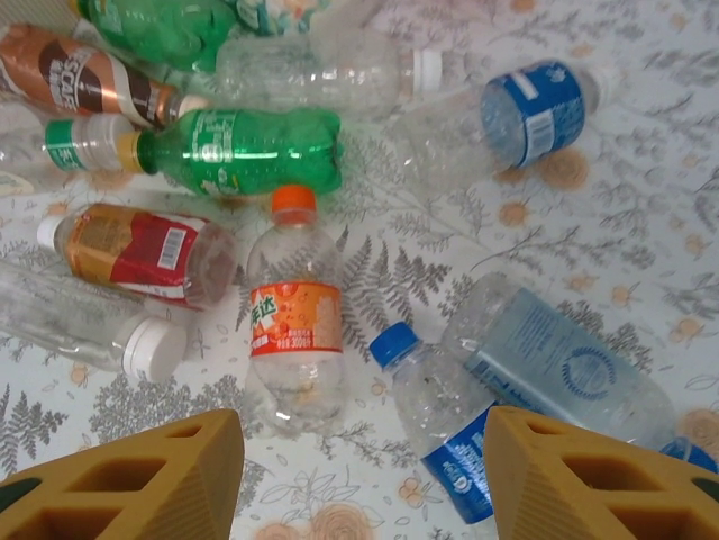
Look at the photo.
1. Looking at this photo, what's the depth of the orange-labelled bottle near (294, 321)? Reply in plain English.
It's 25.5 cm away.
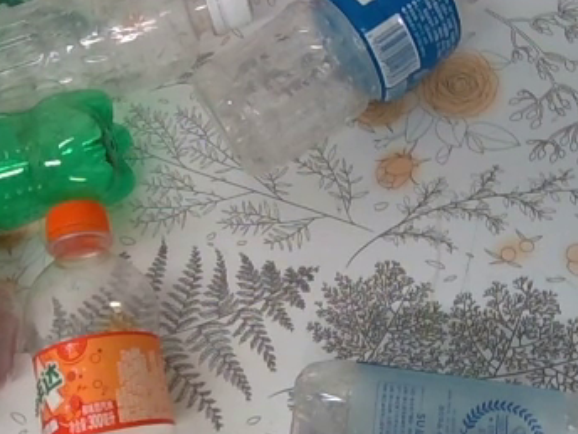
2. Looking at this photo, what's the depth of the orange-labelled bottle near (101, 401)? Reply in plain English.
It's 26.2 cm away.
